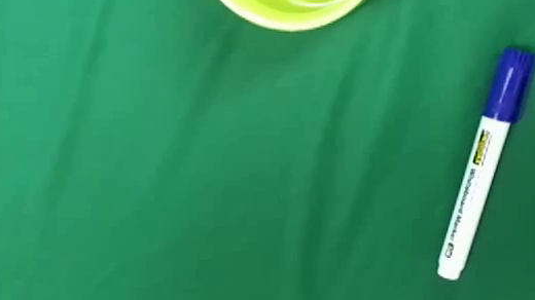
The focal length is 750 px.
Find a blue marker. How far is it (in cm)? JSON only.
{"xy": [516, 63], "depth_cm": 39.0}
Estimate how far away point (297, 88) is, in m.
0.421
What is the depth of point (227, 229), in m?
0.454
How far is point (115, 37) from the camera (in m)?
0.423
